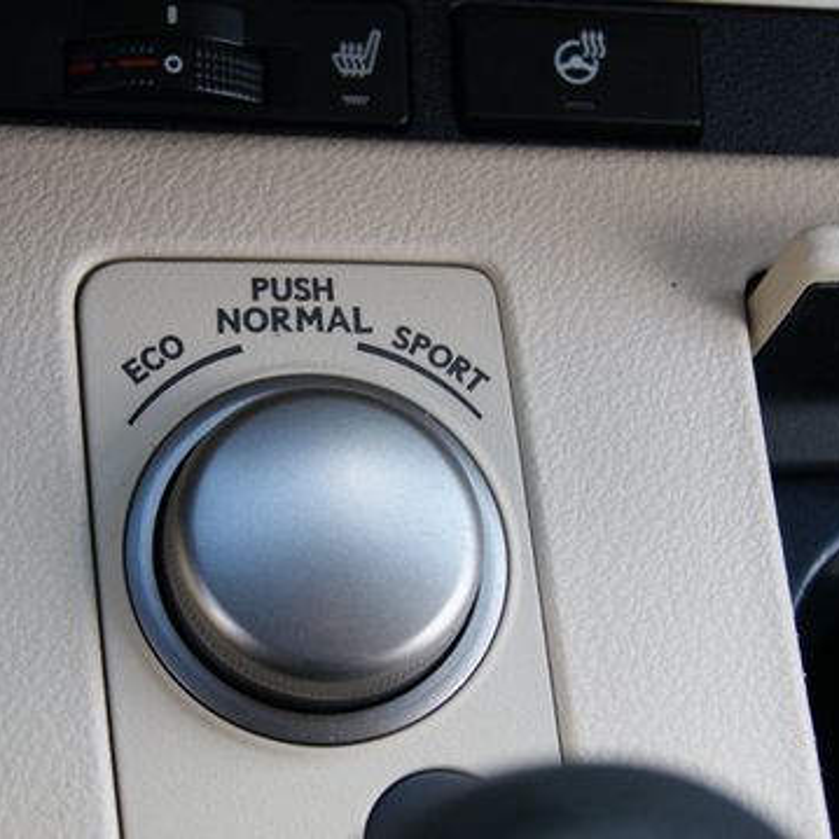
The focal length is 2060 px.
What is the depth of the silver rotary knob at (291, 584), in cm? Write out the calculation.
Opposite edges: (121, 560), (509, 560)
Real span ~ 4.6 cm
Span in pixels = 509 - 121 = 388 px
Depth = focal length * real span / span in pixels = 2060 * 4.6 / 388 = 24.4 cm
